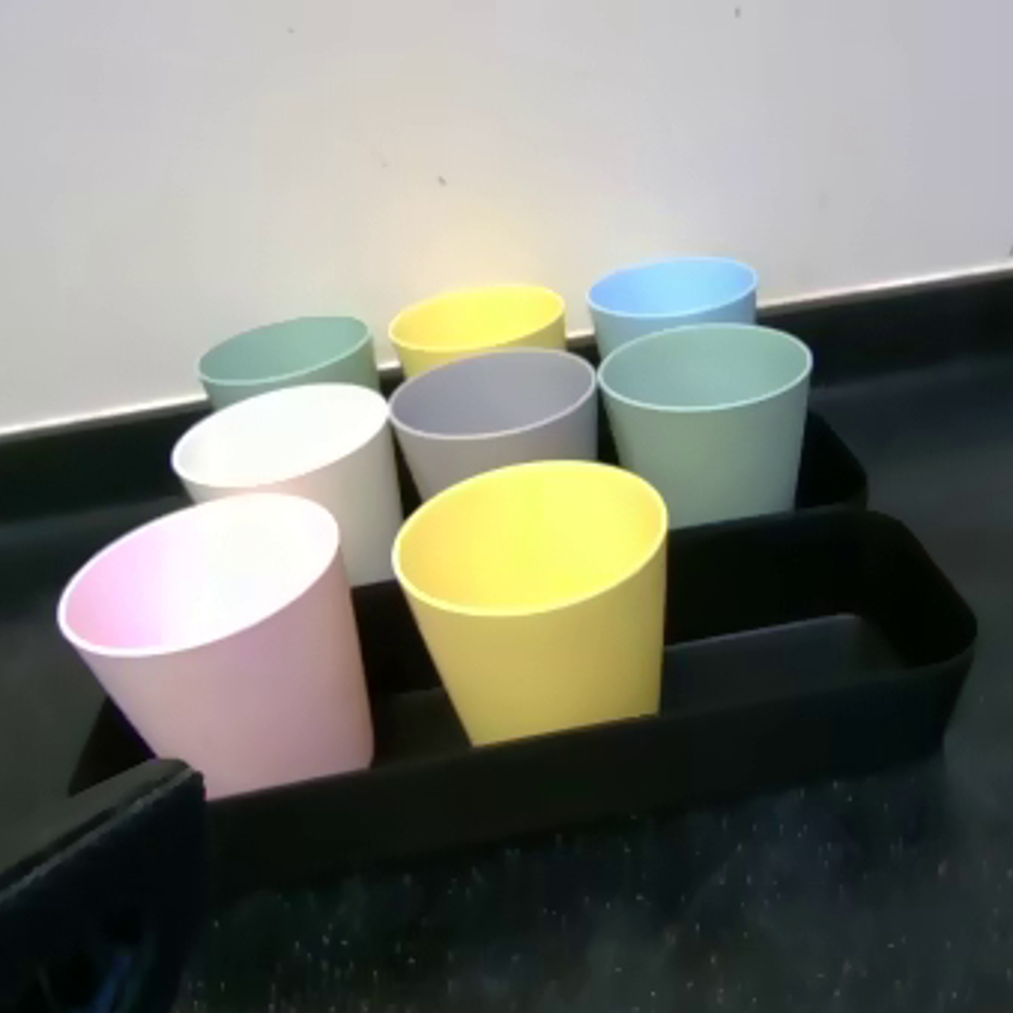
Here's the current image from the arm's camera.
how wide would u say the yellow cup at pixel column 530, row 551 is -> 6.9 cm
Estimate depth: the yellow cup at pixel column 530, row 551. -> 32.0 cm
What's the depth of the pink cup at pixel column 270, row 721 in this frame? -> 26.8 cm
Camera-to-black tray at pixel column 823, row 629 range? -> 36.3 cm
